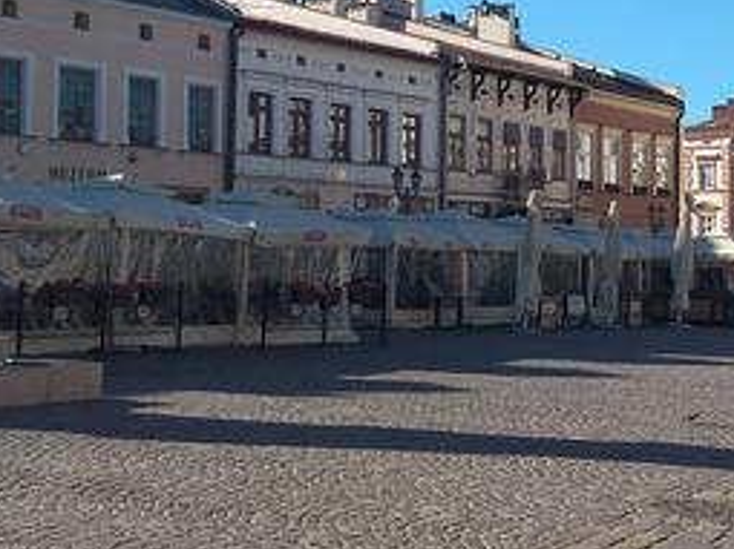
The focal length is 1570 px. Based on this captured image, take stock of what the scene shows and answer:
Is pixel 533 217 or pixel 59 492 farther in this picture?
pixel 533 217

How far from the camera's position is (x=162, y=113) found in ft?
143

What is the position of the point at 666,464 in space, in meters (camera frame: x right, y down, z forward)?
(2.33, 1.49, 12.14)

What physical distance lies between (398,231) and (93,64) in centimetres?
1184

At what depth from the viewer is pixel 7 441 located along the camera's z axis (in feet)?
42.2

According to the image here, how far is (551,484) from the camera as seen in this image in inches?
429

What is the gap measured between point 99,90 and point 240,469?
3188 centimetres

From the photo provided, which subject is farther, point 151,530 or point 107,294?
point 107,294

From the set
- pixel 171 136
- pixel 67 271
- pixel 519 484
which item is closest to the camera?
pixel 519 484

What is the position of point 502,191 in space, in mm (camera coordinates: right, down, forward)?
(4664, -2879, 53986)

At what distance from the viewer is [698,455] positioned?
12743 mm

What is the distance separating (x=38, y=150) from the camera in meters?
40.9

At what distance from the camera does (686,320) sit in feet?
145

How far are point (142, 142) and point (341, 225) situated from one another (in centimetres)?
1388

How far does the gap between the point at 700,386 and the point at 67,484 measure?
11696 millimetres

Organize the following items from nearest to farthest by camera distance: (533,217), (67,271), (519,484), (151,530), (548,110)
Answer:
(151,530)
(519,484)
(67,271)
(533,217)
(548,110)

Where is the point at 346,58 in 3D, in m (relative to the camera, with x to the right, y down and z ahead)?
(-0.61, -6.62, 48.22)

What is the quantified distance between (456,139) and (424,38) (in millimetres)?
3574

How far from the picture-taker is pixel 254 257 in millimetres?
30567

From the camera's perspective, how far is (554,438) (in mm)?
13813

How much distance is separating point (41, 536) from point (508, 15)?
2174 inches

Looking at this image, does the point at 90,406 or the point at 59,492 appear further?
the point at 90,406

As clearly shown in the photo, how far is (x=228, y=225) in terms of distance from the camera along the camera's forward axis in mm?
27771
